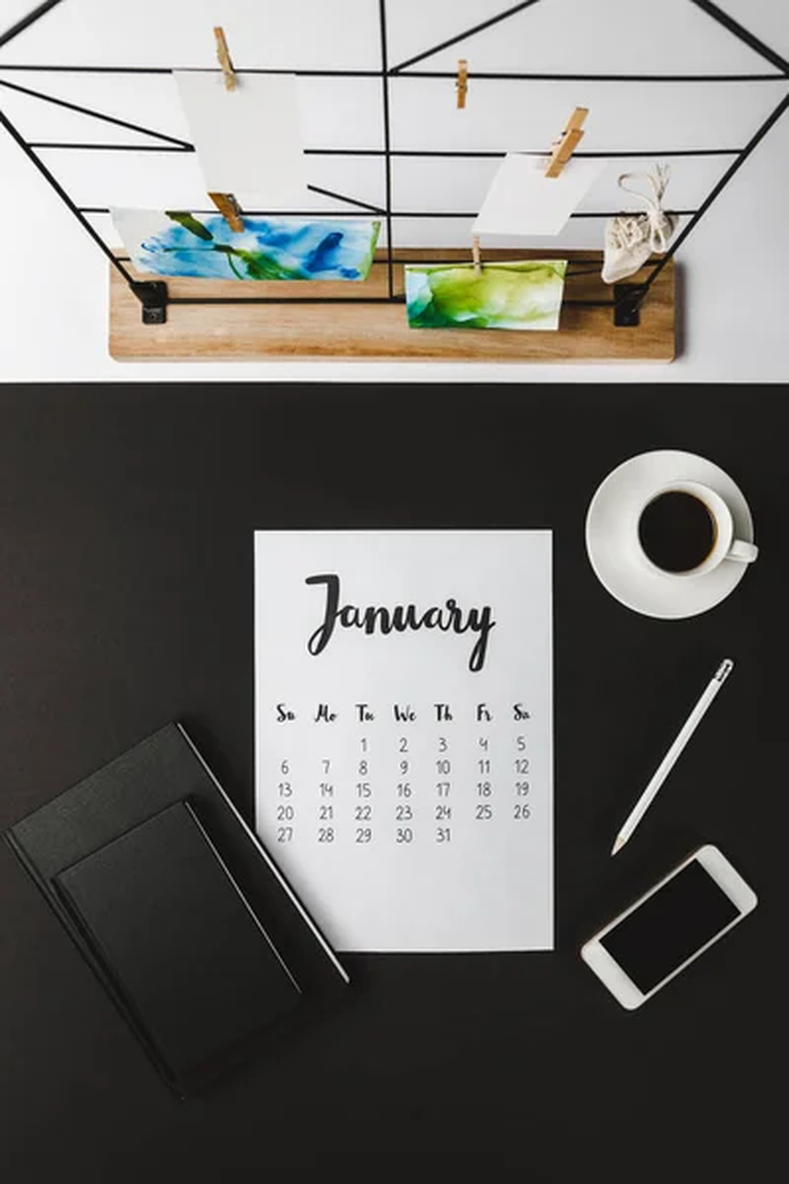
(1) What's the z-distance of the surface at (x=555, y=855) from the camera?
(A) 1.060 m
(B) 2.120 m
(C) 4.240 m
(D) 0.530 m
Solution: A
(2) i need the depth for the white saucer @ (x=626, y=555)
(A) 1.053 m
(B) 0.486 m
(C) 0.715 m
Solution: A
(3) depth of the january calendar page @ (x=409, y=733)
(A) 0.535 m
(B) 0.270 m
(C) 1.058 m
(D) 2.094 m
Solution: C
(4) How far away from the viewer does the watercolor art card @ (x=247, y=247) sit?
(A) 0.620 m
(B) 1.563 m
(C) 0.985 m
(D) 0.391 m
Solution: C
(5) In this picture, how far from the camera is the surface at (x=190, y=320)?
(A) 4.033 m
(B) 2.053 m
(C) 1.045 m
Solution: C
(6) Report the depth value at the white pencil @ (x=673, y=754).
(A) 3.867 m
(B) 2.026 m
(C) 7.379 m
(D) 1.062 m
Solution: D
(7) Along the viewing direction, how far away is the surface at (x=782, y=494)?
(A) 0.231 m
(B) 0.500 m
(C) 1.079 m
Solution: C
